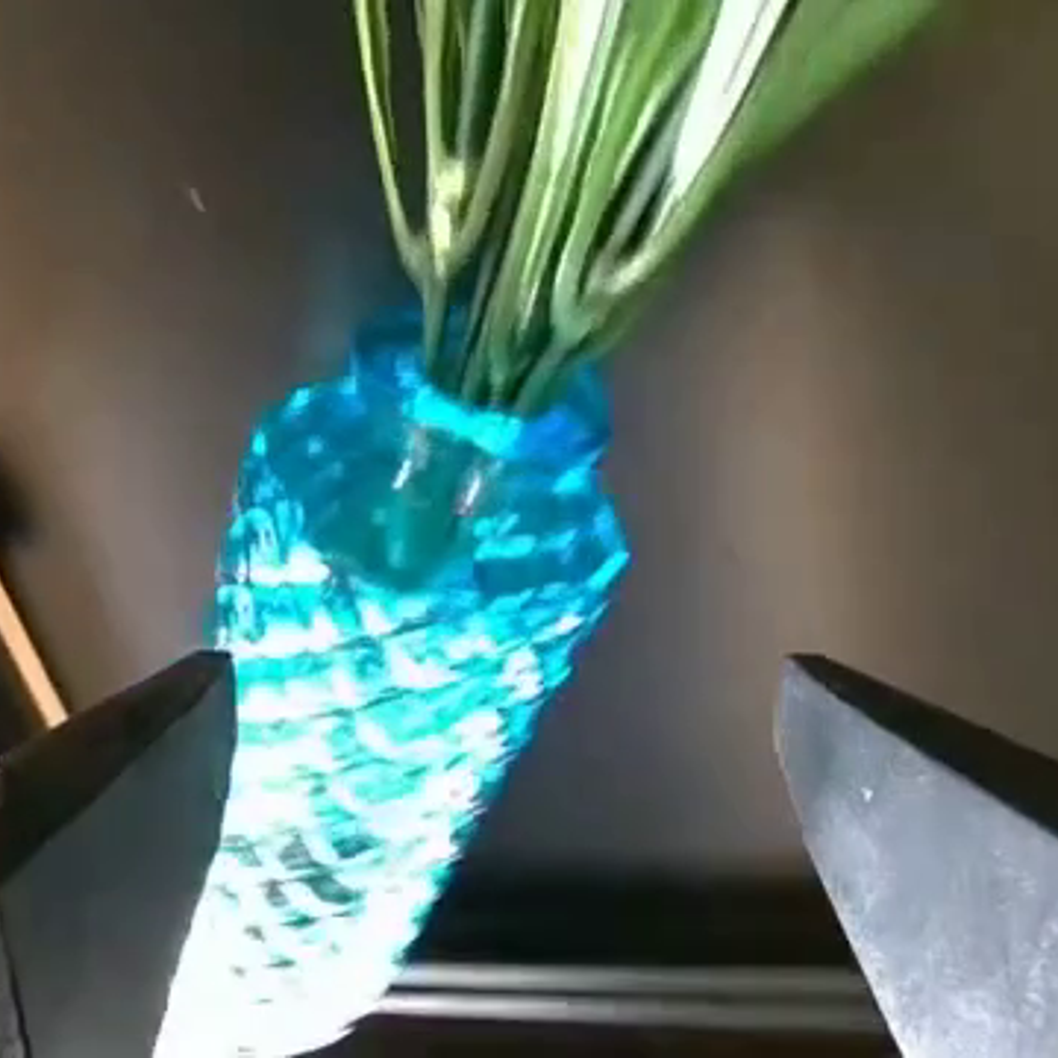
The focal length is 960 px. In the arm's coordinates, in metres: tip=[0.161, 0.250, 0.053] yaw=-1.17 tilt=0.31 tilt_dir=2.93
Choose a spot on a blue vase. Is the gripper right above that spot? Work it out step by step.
Blue vase: pixel (412, 636)
Where the gripper would land: (530, 644)
Gap right in the picture ≈ -0.014 m
Gap up in the picture ≈ 0.002 m
Picture right, in the arm's axes = (cos(yaw), sin(yaw)) = (cos(-1.17), sin(-1.17)) = (0.390, -0.921)
Picture up, in the arm's axes = (-sin(yaw), cos(yaw)) = (0.921, 0.390)
Move = gap right · picture right + gap up · picture up = -0.014 · (0.390, -0.921) + 0.002 · (0.921, 0.390) = (-0.004, 0.014) m
Target = tip + move = (0.161, 0.250) + (-0.004, 0.014) = (0.157, 0.264) m
Length of the move = √((-0.004)² + 0.014²) = 0.015 m
Lined up (within 0.02 m)? 0.015 < 0.02, so yes
